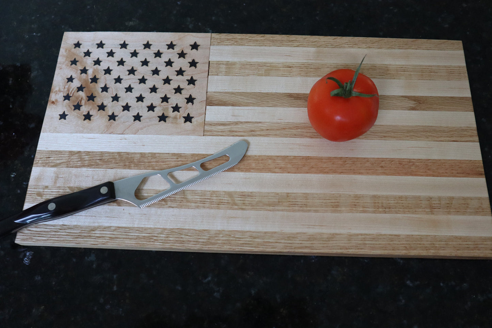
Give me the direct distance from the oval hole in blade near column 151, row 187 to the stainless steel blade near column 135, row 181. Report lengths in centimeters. About 1.8cm apart.
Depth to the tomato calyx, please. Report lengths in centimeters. I'd estimate 38.2cm.
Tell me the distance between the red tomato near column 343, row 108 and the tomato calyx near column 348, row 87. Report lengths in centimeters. Roughly 2.1cm.
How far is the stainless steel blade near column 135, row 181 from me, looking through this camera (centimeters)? Close to 42.9cm.
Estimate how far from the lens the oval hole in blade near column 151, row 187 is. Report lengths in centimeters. 43.5cm from the camera.
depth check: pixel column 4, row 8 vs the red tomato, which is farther It's pixel column 4, row 8.
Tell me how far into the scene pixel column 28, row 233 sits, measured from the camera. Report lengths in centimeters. 42.4cm.
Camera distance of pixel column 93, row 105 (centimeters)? That's 46.8cm.
